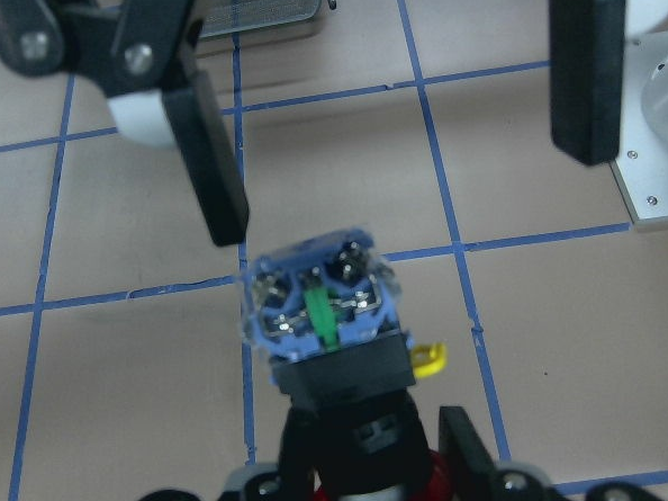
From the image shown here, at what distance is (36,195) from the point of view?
26.01 inches

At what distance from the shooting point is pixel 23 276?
0.61 m

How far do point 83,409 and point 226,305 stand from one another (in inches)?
7.02

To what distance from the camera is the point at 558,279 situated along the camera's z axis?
1.795 feet

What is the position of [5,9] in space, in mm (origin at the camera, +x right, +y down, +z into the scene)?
(-61, -45, 96)

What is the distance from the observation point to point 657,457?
469mm

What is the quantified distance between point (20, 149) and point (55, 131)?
0.05 meters

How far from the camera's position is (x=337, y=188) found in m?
0.62

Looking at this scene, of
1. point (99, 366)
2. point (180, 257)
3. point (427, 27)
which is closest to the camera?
point (99, 366)

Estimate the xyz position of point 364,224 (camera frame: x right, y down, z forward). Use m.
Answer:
(0.035, -0.030, 0.596)

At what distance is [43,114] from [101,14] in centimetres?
72.5

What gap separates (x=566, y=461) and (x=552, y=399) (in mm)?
55

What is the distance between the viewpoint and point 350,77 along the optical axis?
0.69m

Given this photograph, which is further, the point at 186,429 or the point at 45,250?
the point at 45,250

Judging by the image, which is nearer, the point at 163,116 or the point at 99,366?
the point at 163,116

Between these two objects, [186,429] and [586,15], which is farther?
[186,429]

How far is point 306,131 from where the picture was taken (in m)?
0.66

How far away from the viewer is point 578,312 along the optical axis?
531 millimetres

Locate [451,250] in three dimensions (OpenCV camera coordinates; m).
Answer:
(0.130, 0.000, 0.573)

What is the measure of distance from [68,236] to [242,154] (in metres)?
0.23

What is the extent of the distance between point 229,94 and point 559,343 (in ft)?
1.66

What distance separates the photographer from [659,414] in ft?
1.59

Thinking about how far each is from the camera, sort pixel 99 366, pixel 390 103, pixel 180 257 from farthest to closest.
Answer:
1. pixel 390 103
2. pixel 180 257
3. pixel 99 366
